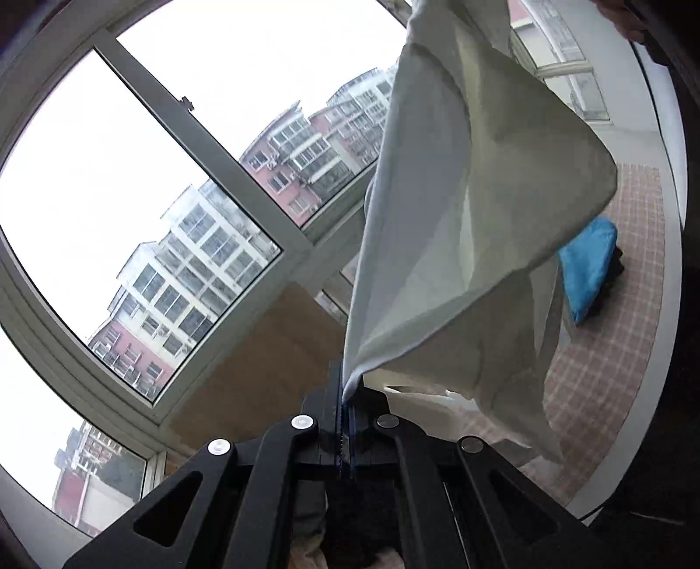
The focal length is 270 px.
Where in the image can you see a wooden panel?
[271,350]

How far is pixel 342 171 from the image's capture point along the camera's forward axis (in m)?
0.620

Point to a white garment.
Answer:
[473, 210]

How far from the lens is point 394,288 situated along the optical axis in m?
0.093

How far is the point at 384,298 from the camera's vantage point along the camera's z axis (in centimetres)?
9.3

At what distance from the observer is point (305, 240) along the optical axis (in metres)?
0.616

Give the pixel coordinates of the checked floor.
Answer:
[613,372]

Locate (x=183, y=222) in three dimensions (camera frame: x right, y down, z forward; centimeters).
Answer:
(-37.8, -17.0, 53.1)

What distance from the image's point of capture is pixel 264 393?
1.930 feet

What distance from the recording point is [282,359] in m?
0.592

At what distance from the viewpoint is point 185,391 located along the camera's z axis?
0.561 m

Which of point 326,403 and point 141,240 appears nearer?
point 326,403

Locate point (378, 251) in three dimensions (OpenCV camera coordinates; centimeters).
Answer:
(1.1, -1.5, 9.1)

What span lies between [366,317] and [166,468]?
31.77 inches

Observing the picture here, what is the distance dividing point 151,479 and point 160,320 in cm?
44.5

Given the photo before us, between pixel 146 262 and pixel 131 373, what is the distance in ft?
1.090

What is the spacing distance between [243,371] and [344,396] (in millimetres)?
548

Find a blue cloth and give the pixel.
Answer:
(586,267)

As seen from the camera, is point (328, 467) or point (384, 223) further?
point (384, 223)

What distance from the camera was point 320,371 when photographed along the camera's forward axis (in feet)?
2.039

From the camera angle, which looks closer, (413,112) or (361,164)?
(413,112)
